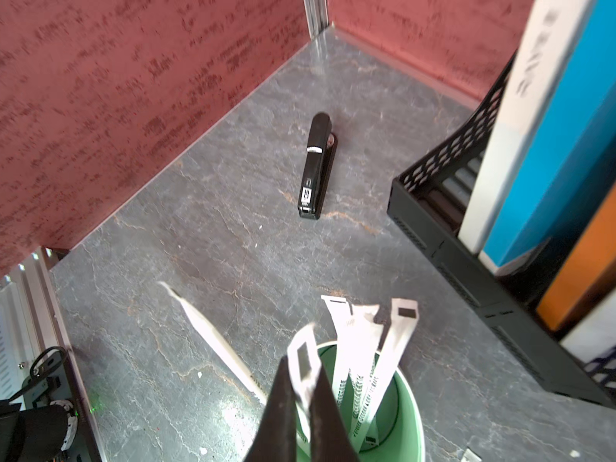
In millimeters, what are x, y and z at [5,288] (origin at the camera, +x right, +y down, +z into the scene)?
(-559, 99, 472)

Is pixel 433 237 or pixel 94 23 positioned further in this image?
pixel 94 23

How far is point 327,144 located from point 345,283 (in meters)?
0.196

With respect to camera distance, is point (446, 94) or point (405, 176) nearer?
point (405, 176)

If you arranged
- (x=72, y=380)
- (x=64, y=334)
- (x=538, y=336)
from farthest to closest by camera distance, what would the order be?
(x=64, y=334) → (x=72, y=380) → (x=538, y=336)

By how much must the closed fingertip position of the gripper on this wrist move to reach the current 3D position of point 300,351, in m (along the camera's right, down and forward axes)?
(-0.002, -0.007, 0.002)

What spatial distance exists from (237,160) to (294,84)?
18.7cm

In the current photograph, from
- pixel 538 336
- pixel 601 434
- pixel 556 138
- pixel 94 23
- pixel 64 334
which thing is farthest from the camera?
pixel 64 334

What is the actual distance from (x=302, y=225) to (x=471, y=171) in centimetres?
25.7

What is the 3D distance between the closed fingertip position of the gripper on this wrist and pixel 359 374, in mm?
87

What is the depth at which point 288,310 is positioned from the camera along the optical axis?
0.363 m

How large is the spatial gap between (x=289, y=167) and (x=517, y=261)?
330mm

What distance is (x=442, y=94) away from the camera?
1.440ft

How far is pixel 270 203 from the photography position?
42.8 cm

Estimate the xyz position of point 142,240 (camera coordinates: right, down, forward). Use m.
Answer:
(-0.292, 0.015, 0.452)

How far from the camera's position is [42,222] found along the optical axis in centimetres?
46.9

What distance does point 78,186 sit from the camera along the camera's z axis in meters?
0.473

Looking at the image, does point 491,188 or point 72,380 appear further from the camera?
point 72,380

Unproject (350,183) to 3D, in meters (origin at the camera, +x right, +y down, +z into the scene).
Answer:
(0.068, -0.071, 0.412)

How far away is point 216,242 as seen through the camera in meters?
0.422

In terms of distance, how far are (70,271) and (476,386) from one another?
2.105 ft

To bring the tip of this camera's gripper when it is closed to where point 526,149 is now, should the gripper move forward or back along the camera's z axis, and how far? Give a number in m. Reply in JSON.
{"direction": "forward", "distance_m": 0.066}

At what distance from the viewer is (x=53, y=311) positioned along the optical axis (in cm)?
43.6

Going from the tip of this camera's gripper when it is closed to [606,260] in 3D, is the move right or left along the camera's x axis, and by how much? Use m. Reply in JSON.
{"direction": "right", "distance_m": 0.183}

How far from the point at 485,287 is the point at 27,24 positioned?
0.610 meters

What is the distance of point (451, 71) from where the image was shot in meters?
0.443

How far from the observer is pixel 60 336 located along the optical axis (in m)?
0.417
